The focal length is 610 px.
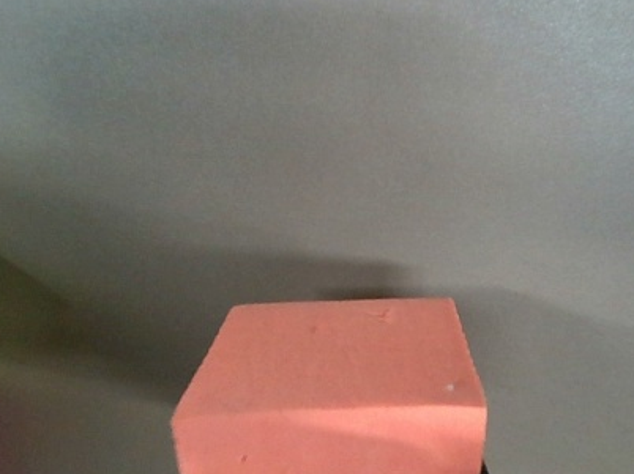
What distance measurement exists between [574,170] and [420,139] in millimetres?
48

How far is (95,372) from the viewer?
0.236 metres

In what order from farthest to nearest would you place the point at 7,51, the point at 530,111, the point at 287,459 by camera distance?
1. the point at 7,51
2. the point at 530,111
3. the point at 287,459

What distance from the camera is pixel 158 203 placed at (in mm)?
208

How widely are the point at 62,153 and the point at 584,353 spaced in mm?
186

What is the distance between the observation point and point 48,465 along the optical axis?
25.7 centimetres

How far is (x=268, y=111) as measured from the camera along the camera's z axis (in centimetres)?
19.1

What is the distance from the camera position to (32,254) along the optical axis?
0.222 m

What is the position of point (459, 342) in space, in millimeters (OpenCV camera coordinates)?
(33, 24, 137)

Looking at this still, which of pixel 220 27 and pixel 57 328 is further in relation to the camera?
pixel 57 328

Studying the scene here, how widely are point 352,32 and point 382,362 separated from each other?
9.9cm

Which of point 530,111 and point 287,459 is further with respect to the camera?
point 530,111

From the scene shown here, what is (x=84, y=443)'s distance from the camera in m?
0.250

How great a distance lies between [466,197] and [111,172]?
115 mm

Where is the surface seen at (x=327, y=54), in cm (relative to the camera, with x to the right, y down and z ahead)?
(0.3, -5.4, 18.2)

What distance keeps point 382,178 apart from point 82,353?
130mm

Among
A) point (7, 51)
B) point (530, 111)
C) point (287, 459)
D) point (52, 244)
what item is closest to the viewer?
point (287, 459)

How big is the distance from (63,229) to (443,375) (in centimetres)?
14.8

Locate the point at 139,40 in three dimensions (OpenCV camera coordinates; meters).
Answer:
(-0.053, -0.059, 0.190)

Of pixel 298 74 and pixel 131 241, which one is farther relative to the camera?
pixel 131 241

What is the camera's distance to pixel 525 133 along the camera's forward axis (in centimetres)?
17.8

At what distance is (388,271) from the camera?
202 mm

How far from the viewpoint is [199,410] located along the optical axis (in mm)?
118
